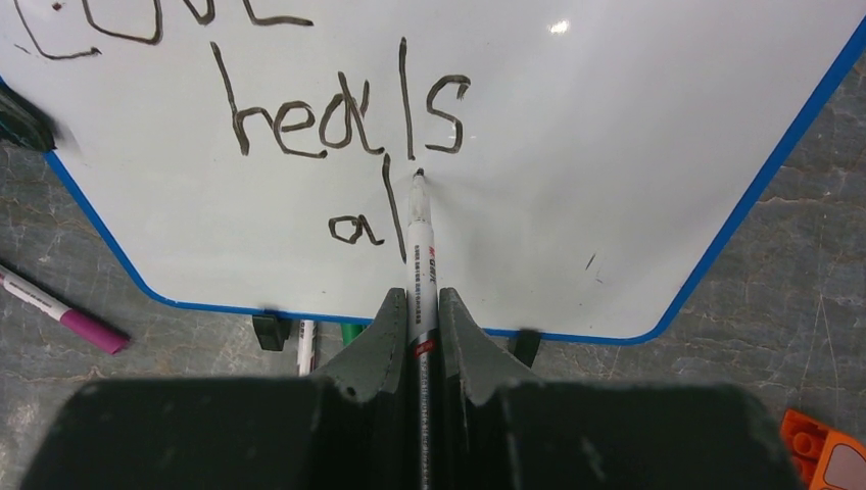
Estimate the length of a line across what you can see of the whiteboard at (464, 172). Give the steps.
Real span: about 29.6 cm
Edges: (57, 172), (773, 172)
Span in the image = 773 - 57 = 716 px
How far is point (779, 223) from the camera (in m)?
0.278
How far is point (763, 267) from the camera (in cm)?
27.9
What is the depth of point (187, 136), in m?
0.173
